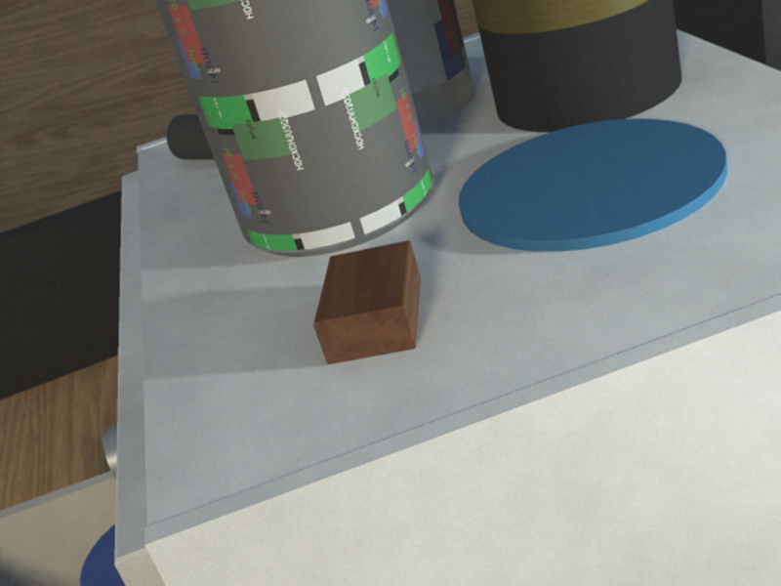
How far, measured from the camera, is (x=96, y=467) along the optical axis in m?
0.787

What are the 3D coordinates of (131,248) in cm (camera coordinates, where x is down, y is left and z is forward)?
(-1.9, 10.9, 41.7)

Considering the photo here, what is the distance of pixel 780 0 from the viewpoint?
3.120 feet

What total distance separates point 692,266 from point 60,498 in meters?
0.416

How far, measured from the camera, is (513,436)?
0.246m

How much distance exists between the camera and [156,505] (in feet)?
0.810

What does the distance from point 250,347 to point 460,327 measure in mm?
66

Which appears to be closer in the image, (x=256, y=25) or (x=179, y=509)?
(x=179, y=509)

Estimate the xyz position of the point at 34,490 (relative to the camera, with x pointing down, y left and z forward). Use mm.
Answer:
(156, 280, 781)

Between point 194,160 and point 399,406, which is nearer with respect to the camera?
point 399,406

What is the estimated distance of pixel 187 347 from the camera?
0.313 m

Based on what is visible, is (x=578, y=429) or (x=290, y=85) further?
(x=290, y=85)

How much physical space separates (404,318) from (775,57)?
85.0 cm

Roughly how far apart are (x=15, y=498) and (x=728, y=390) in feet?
2.172

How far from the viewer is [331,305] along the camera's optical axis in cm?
28.1

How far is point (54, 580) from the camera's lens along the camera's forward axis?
0.589m

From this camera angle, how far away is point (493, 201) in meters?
0.336

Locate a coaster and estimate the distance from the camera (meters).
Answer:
(593,185), 0.327 meters
